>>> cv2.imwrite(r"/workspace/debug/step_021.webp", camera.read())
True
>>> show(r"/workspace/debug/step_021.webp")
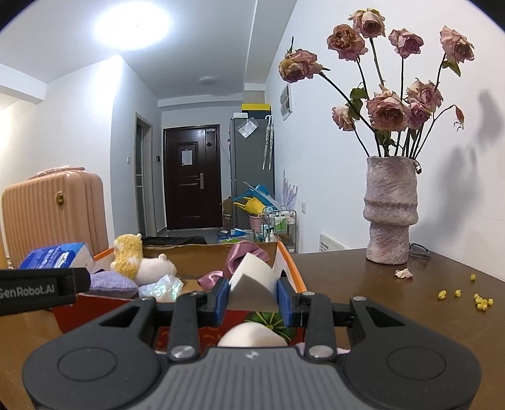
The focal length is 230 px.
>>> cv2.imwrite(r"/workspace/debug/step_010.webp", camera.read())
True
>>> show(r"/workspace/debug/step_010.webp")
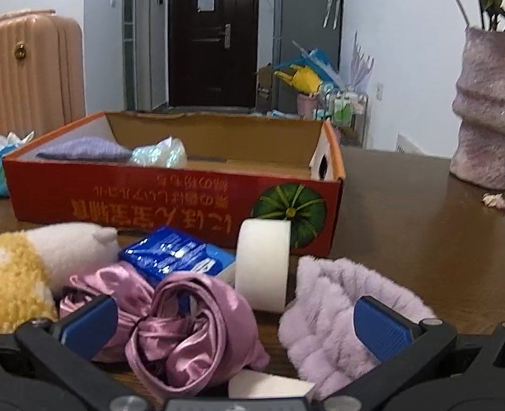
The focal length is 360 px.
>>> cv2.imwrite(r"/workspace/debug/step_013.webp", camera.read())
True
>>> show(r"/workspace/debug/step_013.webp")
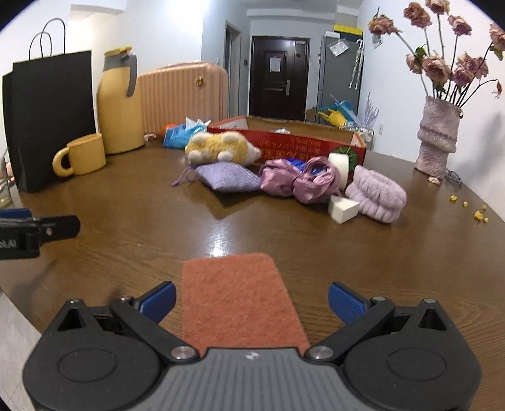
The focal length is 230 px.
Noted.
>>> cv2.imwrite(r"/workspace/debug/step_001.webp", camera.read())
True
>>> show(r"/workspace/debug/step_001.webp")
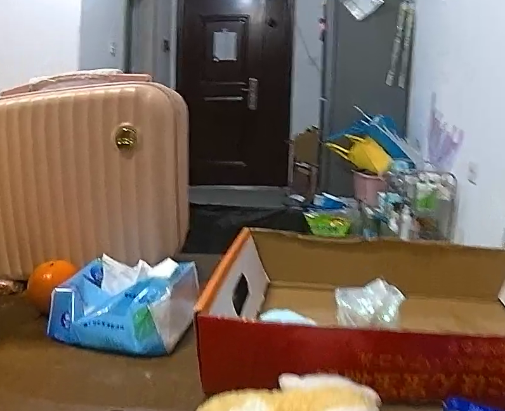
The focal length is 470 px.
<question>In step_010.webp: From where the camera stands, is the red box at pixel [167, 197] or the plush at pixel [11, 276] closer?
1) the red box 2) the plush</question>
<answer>2)</answer>
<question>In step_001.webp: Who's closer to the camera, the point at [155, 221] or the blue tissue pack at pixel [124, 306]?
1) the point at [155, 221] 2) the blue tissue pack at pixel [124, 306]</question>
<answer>2)</answer>
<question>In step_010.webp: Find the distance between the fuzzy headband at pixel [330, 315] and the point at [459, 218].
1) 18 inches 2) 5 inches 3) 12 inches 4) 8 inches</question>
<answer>3)</answer>
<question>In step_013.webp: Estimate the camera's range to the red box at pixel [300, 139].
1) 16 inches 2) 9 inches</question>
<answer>1)</answer>
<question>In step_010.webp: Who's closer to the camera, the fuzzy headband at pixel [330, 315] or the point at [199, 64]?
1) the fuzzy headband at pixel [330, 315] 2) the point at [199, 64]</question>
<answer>1)</answer>
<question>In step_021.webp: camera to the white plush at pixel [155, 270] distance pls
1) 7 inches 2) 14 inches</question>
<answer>2)</answer>
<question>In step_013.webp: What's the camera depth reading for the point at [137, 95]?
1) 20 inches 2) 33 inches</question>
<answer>1)</answer>
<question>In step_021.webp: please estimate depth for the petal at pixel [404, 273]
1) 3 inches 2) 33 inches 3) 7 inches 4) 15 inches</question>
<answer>4)</answer>
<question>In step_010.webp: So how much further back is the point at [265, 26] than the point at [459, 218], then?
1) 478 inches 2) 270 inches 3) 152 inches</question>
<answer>3)</answer>
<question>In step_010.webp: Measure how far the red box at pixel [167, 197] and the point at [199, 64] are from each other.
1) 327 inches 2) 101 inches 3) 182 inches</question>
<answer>3)</answer>
